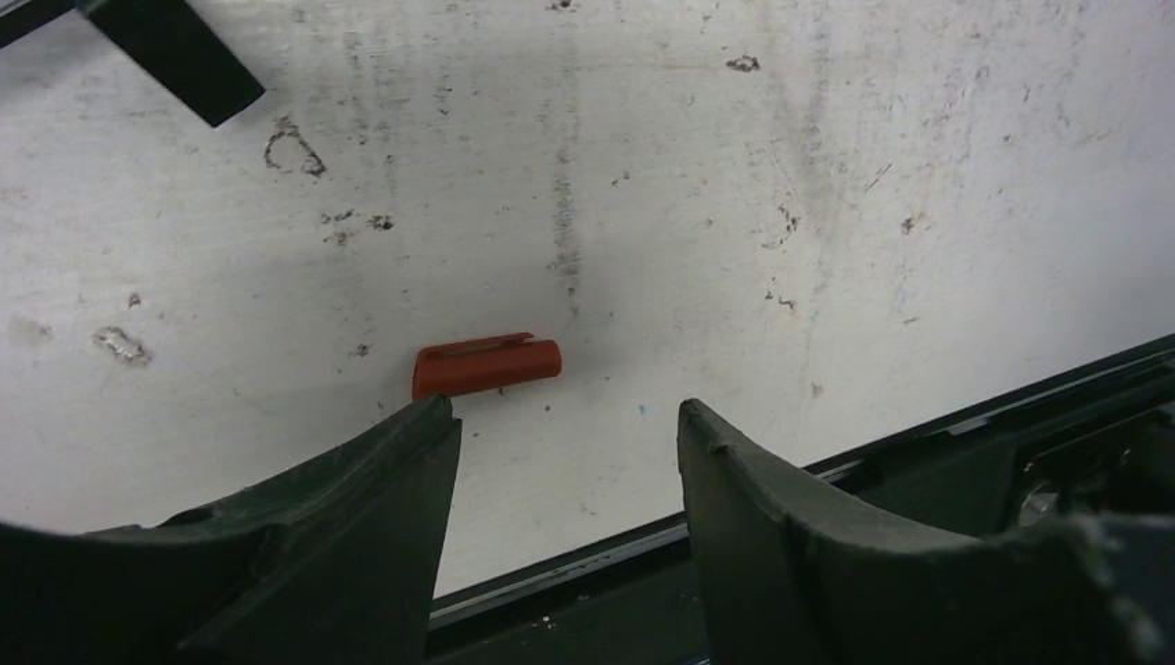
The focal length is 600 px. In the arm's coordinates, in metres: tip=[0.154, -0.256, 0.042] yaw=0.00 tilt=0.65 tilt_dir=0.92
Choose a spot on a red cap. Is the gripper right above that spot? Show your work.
Red cap: at (475, 366)
Going straight down, the gripper lands at: (530, 369)
Error right in the image: about -0.015 m
Error up in the image: about 0.003 m
Image right, in the arm's axes = (cos(yaw), sin(yaw)) = (cos(0.00), sin(0.00)) = (1.000, 0.000)
Image up, in the arm's axes = (-sin(yaw), cos(yaw)) = (0.000, 1.000)
Move = error right * image right + error up * image up = -0.015 * (1.000, 0.000) + 0.003 * (0.000, 1.000) = (-0.015, 0.003) m
Goal = tip + move = (0.154, -0.256) + (-0.015, 0.003) = (0.139, -0.253) m
Length of the move = sqrt((-0.015)^2 + 0.003^2) = 0.015 m
Lined up (within 0.02 m)? 0.015 < 0.02, so yes
